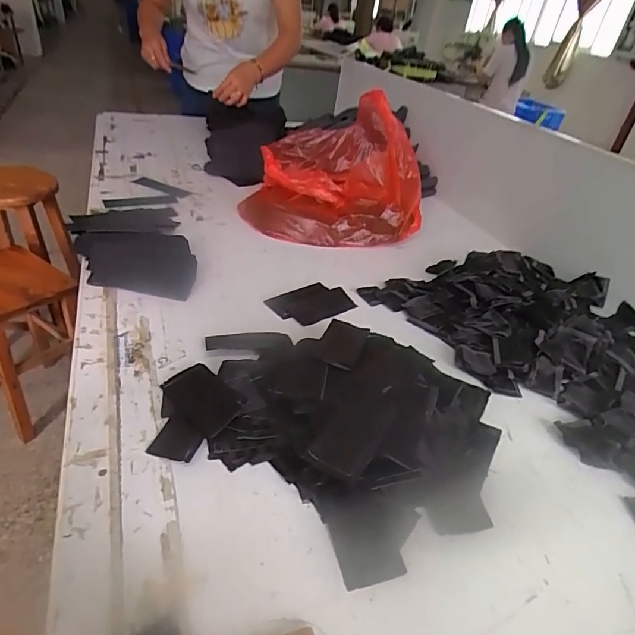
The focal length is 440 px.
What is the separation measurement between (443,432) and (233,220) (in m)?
0.658

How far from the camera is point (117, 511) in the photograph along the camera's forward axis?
1.304ft

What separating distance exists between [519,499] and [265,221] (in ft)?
2.324

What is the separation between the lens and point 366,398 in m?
0.451

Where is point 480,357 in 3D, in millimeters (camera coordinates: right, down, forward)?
(232, 56, 627)

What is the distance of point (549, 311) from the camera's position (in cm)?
72.9

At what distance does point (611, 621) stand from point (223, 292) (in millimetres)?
616

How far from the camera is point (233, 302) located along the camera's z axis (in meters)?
0.700

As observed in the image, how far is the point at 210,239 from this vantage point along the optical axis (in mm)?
854

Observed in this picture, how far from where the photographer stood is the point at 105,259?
798 mm

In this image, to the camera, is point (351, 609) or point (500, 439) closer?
point (351, 609)

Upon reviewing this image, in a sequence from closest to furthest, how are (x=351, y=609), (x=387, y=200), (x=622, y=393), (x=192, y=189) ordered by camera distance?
(x=351, y=609), (x=622, y=393), (x=387, y=200), (x=192, y=189)

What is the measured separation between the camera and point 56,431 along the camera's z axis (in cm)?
134.6

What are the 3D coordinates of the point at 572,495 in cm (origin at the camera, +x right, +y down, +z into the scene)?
(27.5, 19.2, 47.3)

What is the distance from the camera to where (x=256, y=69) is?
1.285m

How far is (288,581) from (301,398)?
16.3 cm

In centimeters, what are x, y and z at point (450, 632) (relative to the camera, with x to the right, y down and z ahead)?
(10.6, 25.1, 35.0)

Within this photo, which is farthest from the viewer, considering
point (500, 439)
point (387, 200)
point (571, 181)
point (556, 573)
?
point (571, 181)

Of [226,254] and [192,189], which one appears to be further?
[192,189]

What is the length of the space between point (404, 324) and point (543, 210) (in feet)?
4.657

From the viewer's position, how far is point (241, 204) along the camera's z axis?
100.3 cm

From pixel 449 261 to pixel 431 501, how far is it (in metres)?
0.555

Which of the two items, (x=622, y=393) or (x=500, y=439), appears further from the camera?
(x=622, y=393)
